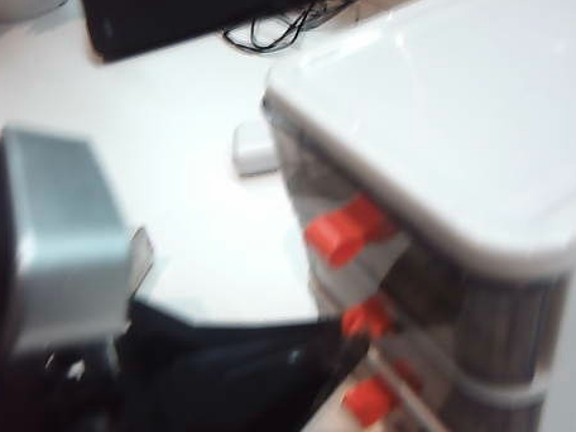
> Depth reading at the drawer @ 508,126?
Roughly 16.1 centimeters.
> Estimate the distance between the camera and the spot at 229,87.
Roughly 56.3 centimeters.
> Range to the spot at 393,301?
Roughly 19.1 centimeters.
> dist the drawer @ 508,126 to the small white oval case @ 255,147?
Roughly 29.1 centimeters.
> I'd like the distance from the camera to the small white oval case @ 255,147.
Roughly 43.7 centimeters.
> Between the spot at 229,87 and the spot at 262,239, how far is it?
Roughly 22.8 centimeters.
